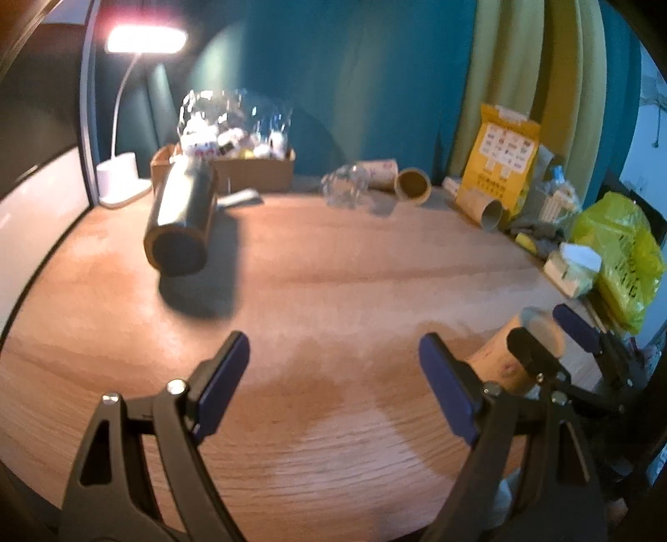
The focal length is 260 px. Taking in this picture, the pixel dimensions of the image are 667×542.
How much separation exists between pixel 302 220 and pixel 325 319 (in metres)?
0.183

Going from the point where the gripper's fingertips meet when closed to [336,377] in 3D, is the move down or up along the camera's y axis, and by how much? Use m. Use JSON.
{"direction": "down", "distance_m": 0.047}

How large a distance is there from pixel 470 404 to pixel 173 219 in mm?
250

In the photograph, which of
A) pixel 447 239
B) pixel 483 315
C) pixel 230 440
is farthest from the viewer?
pixel 447 239

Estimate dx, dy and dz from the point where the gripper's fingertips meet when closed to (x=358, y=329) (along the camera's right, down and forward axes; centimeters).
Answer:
(2.4, 1.8, 9.5)

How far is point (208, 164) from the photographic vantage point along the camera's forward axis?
0.290 meters

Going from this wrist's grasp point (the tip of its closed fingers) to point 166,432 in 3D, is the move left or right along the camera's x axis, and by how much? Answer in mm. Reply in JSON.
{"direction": "left", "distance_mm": 45}

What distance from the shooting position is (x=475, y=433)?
2.22 inches

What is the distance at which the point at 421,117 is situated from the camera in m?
0.503

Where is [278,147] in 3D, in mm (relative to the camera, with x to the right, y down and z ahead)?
(-98, -227, 428)

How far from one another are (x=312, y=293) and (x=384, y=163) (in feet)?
1.189

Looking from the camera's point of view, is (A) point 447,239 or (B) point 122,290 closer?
(B) point 122,290

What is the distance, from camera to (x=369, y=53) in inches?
14.98

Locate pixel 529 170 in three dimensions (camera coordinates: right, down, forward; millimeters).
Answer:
(409, -207, 383)

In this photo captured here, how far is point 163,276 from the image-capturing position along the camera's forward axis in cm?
23.0

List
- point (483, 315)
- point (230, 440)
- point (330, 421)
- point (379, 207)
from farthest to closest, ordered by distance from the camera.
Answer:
1. point (379, 207)
2. point (483, 315)
3. point (330, 421)
4. point (230, 440)

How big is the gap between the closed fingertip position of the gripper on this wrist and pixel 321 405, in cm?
7.0

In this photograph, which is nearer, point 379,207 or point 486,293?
point 486,293

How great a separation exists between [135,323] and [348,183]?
0.380 meters

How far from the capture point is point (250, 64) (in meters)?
0.347

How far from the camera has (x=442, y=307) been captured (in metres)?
0.265

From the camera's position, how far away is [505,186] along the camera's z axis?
1.425 ft

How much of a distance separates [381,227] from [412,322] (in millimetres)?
189

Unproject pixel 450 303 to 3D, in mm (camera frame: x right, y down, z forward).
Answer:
(138, 38, 273)

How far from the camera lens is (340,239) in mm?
340

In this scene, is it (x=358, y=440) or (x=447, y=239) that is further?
(x=447, y=239)

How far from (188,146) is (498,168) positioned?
0.599m
